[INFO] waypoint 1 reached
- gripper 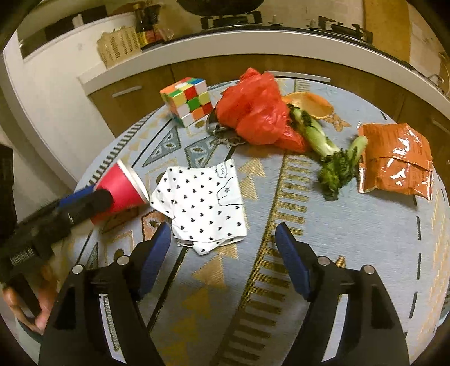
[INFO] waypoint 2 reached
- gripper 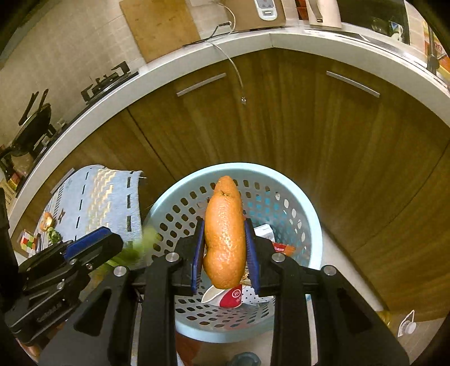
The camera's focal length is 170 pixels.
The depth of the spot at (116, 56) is 23.0 inches.
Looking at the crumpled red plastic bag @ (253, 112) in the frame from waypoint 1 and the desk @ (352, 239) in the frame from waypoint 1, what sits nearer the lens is the desk.
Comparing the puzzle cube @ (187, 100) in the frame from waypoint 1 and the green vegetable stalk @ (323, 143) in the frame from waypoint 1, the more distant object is the puzzle cube.
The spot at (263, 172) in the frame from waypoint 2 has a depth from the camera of 10.5 inches.
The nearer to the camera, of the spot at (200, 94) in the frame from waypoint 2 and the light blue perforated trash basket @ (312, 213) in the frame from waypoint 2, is the light blue perforated trash basket @ (312, 213) in the frame from waypoint 2.
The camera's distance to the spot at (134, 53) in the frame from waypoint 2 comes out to 24.6 inches.
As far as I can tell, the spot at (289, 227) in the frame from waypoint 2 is 10.8 inches from the camera.
